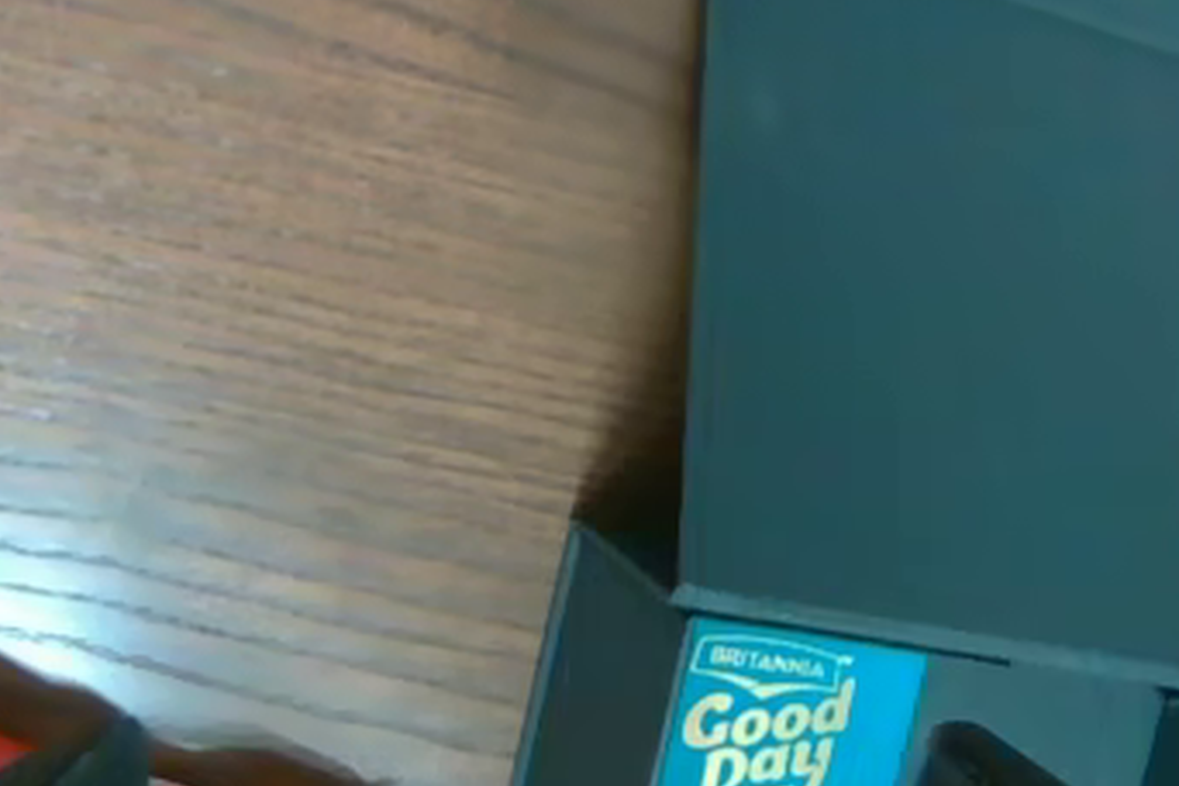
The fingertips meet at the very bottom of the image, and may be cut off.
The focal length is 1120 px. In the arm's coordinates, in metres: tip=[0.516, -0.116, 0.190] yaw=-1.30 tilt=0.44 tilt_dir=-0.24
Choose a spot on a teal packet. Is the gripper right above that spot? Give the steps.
Teal packet: at (784, 739)
Where the gripper would land: (343, 455)
Gap right in the picture ≈ 0.100 m
Gap up in the picture ≈ -0.064 m
Picture right, in the arm's axes = (cos(yaw), sin(yaw)) = (cos(-1.30), sin(-1.30)) = (0.267, -0.964)
Picture up, in the arm's axes = (-sin(yaw), cos(yaw)) = (0.964, 0.267)
Move = gap right × picture right + gap up × picture up = 0.100 × (0.267, -0.964) + (-0.064) × (0.964, 0.267) = (-0.035, -0.113) m
Goal = tip + move = (0.516, -0.116) + (-0.035, -0.113) = (0.481, -0.229) m
Distance to move = √((-0.035)² + (-0.113)²) = 0.118 m
Lined up (within 0.02 m)? 0.118 ≥ 0.02, so no
